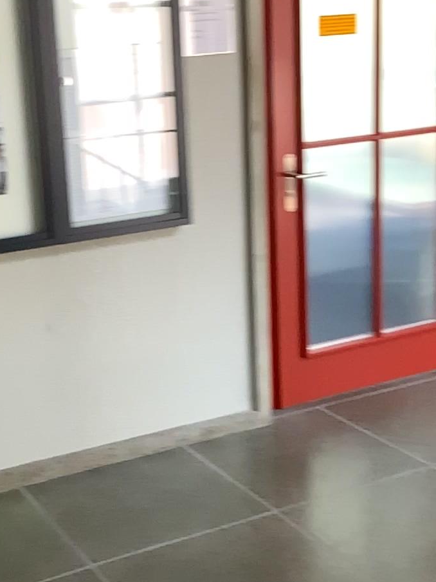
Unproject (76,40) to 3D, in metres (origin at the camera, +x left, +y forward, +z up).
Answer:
(0.49, 3.51, 0.87)

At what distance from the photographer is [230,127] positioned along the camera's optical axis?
3.93 metres

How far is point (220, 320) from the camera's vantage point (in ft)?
13.4

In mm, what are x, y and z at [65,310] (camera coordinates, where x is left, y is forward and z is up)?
(553, 3727, -72)

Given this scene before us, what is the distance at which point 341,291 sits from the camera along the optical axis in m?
4.43

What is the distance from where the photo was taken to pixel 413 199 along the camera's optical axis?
14.9 ft

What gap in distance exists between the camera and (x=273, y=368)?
4277mm

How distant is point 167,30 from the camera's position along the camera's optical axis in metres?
3.69

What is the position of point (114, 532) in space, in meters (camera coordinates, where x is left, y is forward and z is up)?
(0.34, 3.36, -0.79)

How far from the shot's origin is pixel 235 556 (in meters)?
3.21

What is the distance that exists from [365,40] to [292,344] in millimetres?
1281

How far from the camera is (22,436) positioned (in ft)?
12.2

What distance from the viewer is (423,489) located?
11.9 feet
